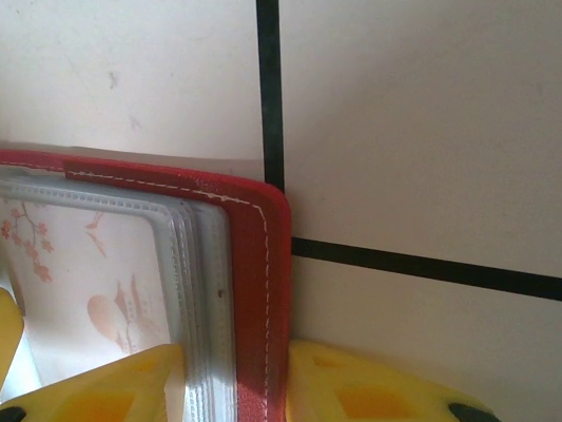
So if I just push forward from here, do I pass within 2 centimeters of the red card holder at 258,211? nope
